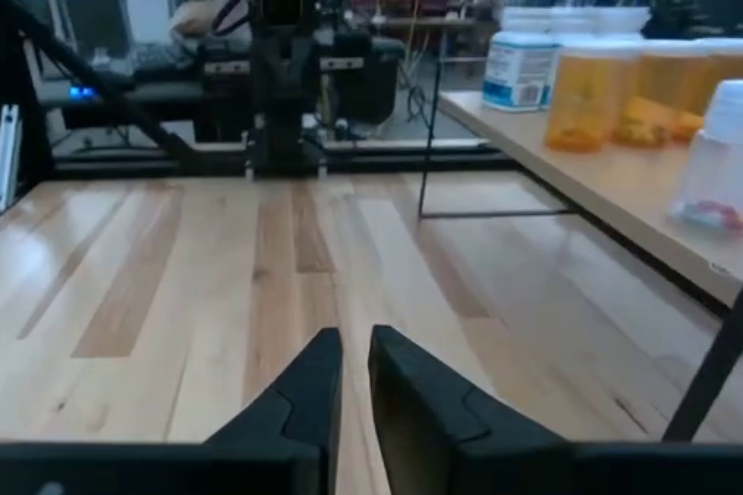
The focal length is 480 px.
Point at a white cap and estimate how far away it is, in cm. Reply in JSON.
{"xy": [739, 116], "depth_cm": 19.6}
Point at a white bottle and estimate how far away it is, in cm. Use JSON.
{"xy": [520, 56], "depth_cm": 41.2}
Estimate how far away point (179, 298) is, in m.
0.43
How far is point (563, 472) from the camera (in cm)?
3.9
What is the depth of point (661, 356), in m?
0.36
